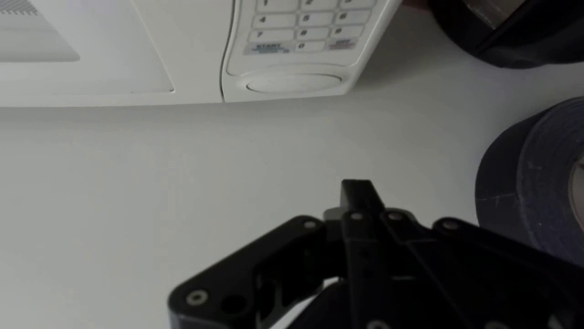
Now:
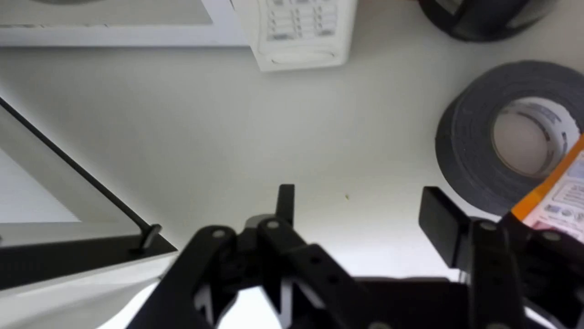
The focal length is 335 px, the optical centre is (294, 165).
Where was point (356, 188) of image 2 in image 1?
hidden
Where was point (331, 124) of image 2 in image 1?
hidden
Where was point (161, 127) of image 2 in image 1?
[98, 225]
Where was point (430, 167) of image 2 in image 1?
hidden
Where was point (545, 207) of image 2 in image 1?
out of view
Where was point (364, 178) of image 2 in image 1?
hidden
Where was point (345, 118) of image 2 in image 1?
hidden
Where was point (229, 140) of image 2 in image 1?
[208, 243]
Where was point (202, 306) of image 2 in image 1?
on the gripper
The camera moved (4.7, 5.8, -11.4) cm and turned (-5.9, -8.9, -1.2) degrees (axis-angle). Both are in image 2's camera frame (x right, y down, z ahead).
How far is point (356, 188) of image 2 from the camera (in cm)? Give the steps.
Match in image 1: hidden, so can't triangulate
Estimated depth ~ 35.5 cm
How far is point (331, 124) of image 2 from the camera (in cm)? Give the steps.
Match in image 1: hidden, so can't triangulate
Estimated depth ~ 36.7 cm
